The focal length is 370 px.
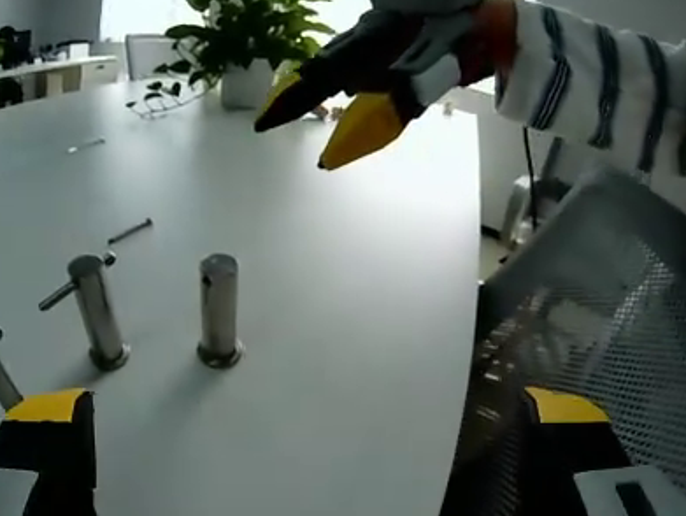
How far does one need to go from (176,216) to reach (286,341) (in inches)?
7.26

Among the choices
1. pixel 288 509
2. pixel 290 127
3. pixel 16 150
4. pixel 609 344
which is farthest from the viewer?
pixel 290 127

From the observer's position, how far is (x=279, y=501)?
0.141m

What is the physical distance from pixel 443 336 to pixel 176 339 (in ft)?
0.602

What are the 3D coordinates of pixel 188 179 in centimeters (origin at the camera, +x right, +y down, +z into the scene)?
(-18.2, -9.2, 40.6)

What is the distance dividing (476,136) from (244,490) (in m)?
1.201

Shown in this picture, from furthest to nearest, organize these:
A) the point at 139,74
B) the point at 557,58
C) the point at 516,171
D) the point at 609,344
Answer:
the point at 516,171
the point at 139,74
the point at 557,58
the point at 609,344

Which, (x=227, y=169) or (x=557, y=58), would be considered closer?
(x=557, y=58)

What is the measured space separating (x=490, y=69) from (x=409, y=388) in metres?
0.231

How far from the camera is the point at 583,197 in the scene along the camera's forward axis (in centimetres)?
25.7

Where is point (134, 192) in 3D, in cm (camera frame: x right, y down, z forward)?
(-22.7, -7.0, 35.4)

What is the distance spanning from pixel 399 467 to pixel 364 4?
2.600 metres

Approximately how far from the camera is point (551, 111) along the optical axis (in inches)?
9.26

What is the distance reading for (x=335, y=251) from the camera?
0.334m

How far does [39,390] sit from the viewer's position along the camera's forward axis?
0.468 ft

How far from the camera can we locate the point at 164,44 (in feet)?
4.579

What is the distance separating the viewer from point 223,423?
6.65 inches

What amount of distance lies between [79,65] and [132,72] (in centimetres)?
166.7

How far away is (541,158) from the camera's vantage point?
6.785ft

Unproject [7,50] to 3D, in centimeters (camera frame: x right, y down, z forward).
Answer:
(-292.7, -183.1, 185.8)

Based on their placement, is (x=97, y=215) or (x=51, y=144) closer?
(x=97, y=215)

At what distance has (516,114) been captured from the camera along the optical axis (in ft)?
0.836

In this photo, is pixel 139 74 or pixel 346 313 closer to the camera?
pixel 346 313
